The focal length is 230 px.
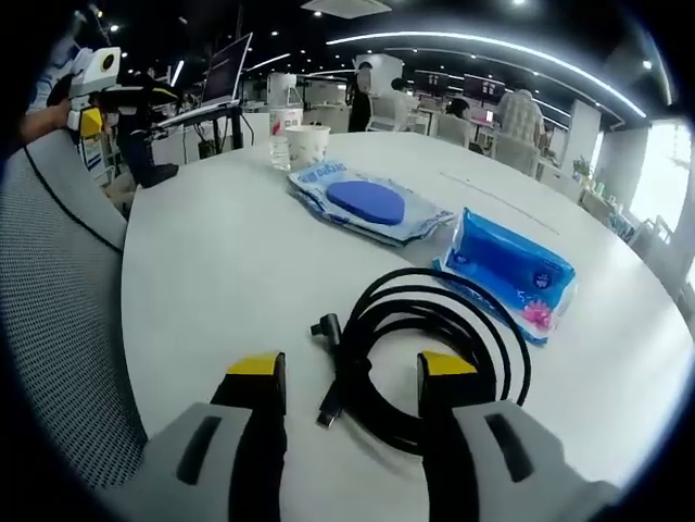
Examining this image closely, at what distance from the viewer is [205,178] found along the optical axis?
0.349 metres

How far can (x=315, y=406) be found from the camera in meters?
0.101

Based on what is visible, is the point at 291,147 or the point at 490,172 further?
the point at 490,172

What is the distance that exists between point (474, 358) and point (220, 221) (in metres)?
0.280

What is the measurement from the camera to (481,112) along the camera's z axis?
89.34 inches

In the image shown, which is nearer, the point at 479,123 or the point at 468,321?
the point at 468,321

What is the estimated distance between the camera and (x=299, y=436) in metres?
0.086

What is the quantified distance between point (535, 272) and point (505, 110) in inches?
100.43

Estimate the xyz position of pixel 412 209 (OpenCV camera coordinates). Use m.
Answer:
(0.074, -0.058, 0.269)

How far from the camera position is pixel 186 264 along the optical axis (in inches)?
6.85

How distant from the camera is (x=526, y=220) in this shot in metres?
0.325

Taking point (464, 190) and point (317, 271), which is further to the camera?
point (464, 190)

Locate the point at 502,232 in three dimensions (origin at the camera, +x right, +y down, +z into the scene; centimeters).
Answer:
(14.0, -2.3, 17.9)

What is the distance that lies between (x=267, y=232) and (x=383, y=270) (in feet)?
0.404

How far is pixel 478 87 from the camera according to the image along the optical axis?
2.087 m

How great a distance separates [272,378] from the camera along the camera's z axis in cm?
8.2

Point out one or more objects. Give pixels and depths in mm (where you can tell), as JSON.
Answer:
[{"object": "stand", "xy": [237, 127], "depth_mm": 709}, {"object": "coiled black cable", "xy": [424, 348]}, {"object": "wipes pack", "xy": [367, 202], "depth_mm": 267}]

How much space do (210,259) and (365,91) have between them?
351.3 centimetres
